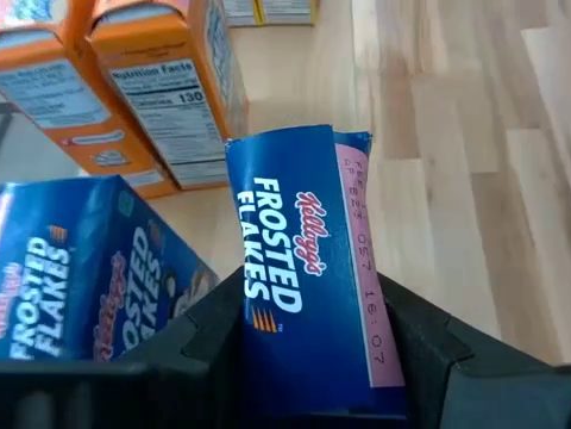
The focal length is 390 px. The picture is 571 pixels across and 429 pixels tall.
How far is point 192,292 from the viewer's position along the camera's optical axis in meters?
0.16

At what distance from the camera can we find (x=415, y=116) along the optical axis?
1.418 feet

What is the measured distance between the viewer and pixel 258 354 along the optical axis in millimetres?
74

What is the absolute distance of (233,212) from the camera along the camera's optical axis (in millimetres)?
239

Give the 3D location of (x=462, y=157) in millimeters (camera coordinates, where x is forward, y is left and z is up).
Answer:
(402, -182, 58)

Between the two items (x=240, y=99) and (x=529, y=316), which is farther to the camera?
(x=529, y=316)

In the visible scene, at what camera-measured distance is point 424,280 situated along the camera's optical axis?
13.89 inches

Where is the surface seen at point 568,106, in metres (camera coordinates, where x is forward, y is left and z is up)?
(0.411, -0.297, 0.113)

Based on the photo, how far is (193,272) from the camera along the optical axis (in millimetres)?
165

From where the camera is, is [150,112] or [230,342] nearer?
[230,342]

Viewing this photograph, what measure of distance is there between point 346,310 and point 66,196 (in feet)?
0.28

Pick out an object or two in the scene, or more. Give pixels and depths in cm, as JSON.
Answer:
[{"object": "narrow printed panel", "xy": [296, 268], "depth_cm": 7.8}]

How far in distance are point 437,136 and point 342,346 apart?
1.284ft

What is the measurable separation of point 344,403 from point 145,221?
0.09m

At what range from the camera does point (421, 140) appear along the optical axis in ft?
1.37

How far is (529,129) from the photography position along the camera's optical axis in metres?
0.41

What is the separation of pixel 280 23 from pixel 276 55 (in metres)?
0.03

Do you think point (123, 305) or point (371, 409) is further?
point (123, 305)
